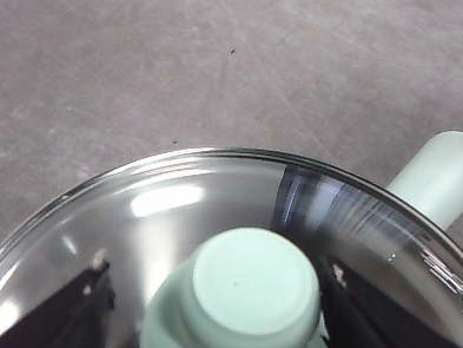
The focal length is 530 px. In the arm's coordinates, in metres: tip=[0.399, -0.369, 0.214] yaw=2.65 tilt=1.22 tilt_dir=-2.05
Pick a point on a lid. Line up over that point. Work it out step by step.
Lid: at (185, 217)
Spot straight below the gripper: (220, 275)
Error right in the picture ≈ -0.014 m
Error up in the picture ≈ 0.053 m
Picture right, in the arm's axes = (cos(yaw), sin(yaw)) = (cos(2.65), sin(2.65)) = (-0.882, 0.472)
Picture up, in the arm's axes = (-sin(yaw), cos(yaw)) = (-0.472, -0.882)
Move = error right × picture right + error up × picture up = -0.014 × (-0.882, 0.472) + 0.053 × (-0.472, -0.882) = (-0.013, -0.053) m
Goal = tip + move = (0.399, -0.369) + (-0.013, -0.053) = (0.386, -0.422) m
Length of the move = √((-0.013)² + (-0.053)²) = 0.055 m
Already lined up (within 0.02 m)? 0.055 ≥ 0.02, so no
